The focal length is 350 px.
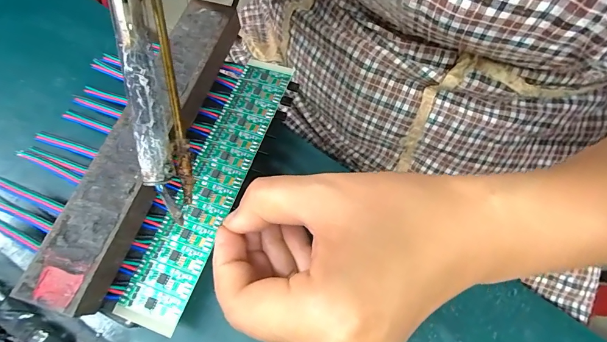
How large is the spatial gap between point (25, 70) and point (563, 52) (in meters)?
0.333

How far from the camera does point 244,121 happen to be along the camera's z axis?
0.214 m

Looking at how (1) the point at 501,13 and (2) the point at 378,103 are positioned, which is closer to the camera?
(1) the point at 501,13

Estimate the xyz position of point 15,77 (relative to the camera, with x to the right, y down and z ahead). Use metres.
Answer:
(-0.201, -0.066, 0.247)

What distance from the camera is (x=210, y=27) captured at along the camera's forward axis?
0.717 ft

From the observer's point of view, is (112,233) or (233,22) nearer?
(112,233)

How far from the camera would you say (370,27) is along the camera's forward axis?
10.06 inches

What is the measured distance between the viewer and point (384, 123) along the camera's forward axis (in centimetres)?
28.6

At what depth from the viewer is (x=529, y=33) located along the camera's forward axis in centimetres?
16.0

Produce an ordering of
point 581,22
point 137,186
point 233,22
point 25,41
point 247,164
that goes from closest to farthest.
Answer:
point 581,22 < point 137,186 < point 247,164 < point 233,22 < point 25,41

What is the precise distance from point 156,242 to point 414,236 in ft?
0.429

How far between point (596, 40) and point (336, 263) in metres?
0.146

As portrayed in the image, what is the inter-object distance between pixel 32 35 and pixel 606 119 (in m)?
0.445

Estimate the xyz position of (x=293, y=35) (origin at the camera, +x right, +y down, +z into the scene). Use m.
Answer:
(-0.009, -0.121, 0.309)

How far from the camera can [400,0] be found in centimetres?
18.1

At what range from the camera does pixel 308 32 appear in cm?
29.1

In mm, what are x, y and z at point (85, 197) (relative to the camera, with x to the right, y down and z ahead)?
(-108, 13, 176)

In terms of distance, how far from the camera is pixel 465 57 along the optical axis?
23.8cm

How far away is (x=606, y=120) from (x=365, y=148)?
0.631 feet

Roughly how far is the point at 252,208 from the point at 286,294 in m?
0.042

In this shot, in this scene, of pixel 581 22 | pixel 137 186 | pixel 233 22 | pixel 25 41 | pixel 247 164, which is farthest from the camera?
pixel 25 41

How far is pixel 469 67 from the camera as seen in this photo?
0.780 ft

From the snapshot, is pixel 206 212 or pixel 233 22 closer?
pixel 206 212
